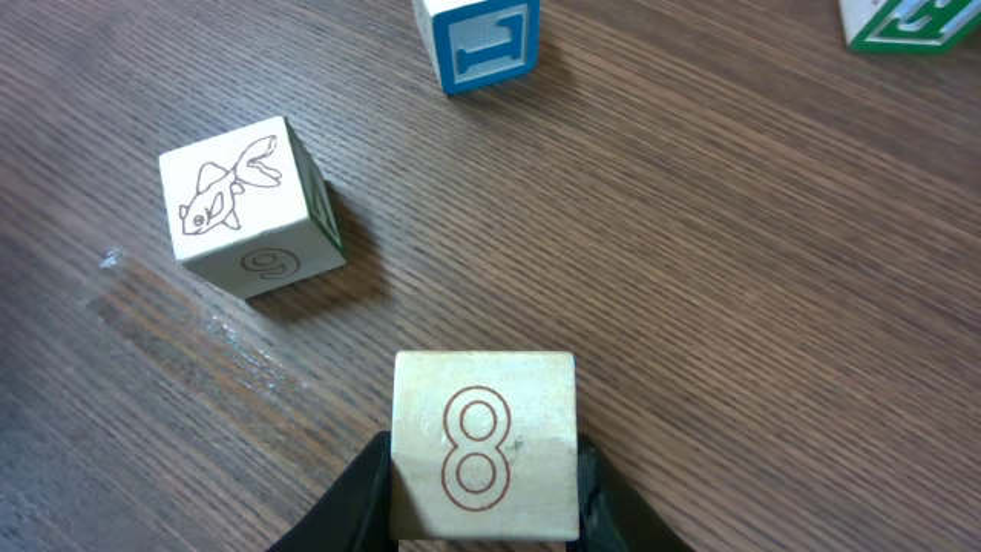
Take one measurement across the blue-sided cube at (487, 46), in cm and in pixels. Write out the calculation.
Actual size ≈ 3.2 cm
Edge pixels: (426, 46), (537, 46)
Size in pixels = 537 - 426 = 111 px
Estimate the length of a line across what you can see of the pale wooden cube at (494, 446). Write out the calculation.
Actual size ≈ 3.0 cm
Edge pixels: (391, 445), (575, 447)
Size in pixels = √((575 - 391)² + (447 - 445)²) = 184 px
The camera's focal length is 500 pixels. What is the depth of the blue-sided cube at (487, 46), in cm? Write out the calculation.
Distance = focal length · actual size / size in pixels = 500 · 3.2 / 111 = 14.4 cm
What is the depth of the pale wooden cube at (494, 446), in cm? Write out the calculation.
Distance = focal length · actual size / size in pixels = 500 · 3.0 / 184 = 8.2 cm
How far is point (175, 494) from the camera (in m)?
0.118
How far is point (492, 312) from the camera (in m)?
0.130
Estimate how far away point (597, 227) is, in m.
0.136
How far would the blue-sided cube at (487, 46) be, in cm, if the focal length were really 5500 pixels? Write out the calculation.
Distance = focal length · actual size / size in pixels = 5500 · 3.2 / 111 = 158.6 cm
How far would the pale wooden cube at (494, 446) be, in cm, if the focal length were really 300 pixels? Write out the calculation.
Distance = focal length · actual size / size in pixels = 300 · 3.0 / 184 = 4.9 cm
